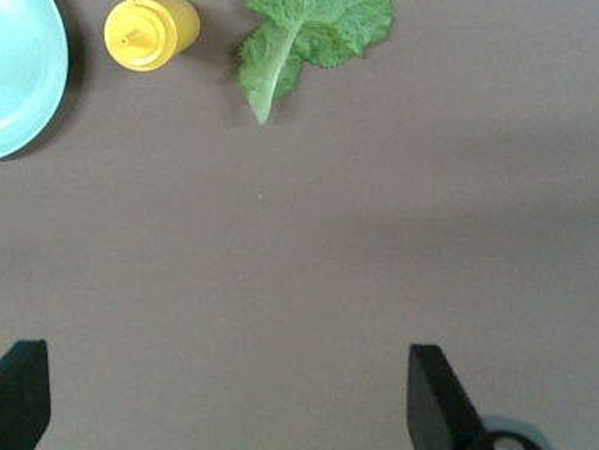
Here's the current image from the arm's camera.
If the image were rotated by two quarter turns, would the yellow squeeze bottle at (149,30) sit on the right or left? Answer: right
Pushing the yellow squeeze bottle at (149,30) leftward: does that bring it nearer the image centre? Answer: no
